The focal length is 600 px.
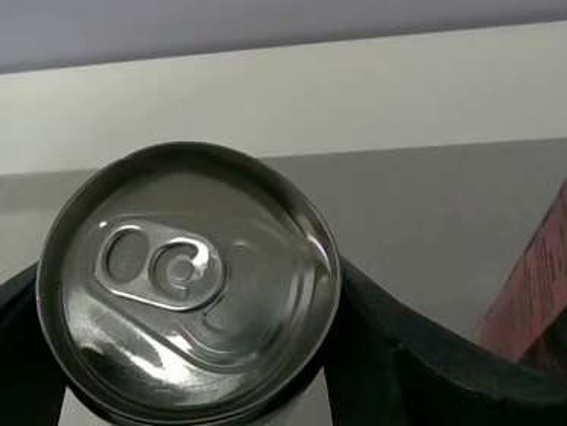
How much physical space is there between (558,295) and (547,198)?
0.541 feet

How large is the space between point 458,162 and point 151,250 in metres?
0.26

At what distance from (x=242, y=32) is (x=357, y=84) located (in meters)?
0.10

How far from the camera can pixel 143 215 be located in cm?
11.4

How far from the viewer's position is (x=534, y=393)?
0.07m

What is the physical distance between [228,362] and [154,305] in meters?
0.02

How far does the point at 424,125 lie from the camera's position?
43.1 centimetres

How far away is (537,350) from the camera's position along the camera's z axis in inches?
7.27

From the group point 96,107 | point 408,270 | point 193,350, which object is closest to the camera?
point 193,350

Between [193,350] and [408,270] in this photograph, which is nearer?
[193,350]

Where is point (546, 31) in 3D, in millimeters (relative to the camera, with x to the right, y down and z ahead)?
(201, -140, 476)

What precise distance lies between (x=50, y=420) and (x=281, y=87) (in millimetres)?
370

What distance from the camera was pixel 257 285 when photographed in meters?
0.11

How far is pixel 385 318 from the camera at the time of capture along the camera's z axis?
101mm

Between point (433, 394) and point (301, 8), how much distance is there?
16.98 inches

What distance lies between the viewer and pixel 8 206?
1.091 ft

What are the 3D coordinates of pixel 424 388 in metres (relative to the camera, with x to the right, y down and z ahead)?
(0.017, 0.021, 0.075)

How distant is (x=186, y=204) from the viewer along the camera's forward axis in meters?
0.12

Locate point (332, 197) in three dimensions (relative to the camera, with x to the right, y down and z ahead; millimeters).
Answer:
(25, -9, 326)

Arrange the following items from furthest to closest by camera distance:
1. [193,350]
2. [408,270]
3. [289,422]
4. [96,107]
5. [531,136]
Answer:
1. [96,107]
2. [531,136]
3. [408,270]
4. [289,422]
5. [193,350]

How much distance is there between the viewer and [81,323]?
0.340 feet

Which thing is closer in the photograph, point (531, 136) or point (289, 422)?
point (289, 422)

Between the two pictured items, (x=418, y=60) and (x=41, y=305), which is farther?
(x=418, y=60)
